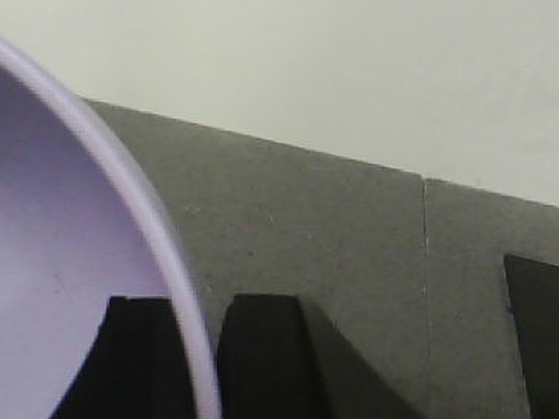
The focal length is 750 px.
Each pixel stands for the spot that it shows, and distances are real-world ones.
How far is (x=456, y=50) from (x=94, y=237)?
1.819ft

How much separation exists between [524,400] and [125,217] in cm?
42.1

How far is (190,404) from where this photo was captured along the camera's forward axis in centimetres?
9.0

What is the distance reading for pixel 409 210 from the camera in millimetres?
654

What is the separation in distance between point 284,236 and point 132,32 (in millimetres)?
248

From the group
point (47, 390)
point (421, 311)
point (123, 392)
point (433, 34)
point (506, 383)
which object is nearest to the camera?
point (123, 392)

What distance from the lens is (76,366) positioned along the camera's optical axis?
0.497ft

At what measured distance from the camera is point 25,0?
682 mm

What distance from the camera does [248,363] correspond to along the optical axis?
98mm

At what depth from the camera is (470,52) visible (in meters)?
0.644

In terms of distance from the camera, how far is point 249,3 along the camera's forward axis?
650 mm

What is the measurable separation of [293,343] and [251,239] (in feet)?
1.563

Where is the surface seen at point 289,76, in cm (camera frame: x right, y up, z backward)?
(1.0, 12.1, -68.0)

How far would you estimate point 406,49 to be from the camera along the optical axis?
650 millimetres

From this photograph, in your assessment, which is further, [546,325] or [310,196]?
[310,196]

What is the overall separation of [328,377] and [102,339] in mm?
31

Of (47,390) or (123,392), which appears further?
(47,390)

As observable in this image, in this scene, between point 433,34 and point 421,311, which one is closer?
point 421,311

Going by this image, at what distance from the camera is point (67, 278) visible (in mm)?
150

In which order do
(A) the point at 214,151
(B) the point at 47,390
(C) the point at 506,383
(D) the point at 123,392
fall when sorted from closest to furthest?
(D) the point at 123,392
(B) the point at 47,390
(C) the point at 506,383
(A) the point at 214,151

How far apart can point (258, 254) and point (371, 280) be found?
3.30 inches

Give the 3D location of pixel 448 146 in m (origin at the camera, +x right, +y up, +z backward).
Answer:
(0.151, 0.057, -0.692)

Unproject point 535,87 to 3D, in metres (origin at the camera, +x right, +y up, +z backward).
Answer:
(0.213, 0.103, -0.651)
